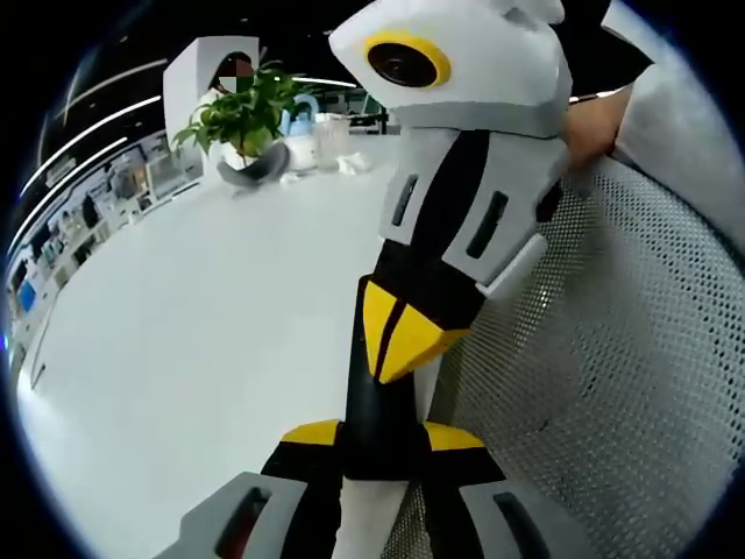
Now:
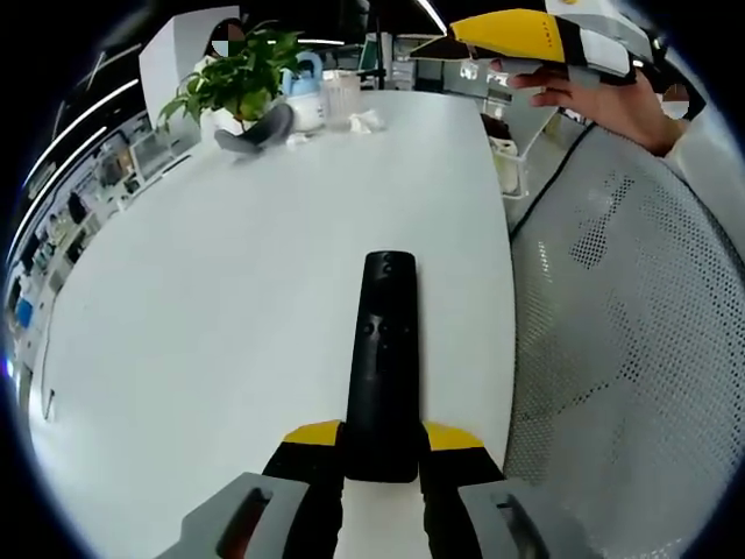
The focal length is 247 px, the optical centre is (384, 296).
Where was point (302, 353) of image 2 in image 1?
[247, 350]
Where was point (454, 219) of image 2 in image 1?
hidden
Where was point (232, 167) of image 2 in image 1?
[232, 199]
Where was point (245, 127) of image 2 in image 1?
[246, 162]
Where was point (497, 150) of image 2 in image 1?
hidden
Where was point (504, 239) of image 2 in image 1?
hidden
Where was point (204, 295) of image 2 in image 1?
[185, 301]
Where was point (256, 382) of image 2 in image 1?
[208, 370]
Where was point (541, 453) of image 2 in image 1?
hidden
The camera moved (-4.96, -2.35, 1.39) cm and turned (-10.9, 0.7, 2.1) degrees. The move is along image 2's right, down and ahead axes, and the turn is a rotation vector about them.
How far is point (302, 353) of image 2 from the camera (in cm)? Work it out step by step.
Same point in image 1: (247, 350)
Lens distortion: too large to triangulate
Depth ≈ 15.0 cm
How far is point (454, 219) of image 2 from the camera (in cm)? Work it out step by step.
Same point in image 1: hidden, so can't triangulate
Depth ≈ 22.9 cm
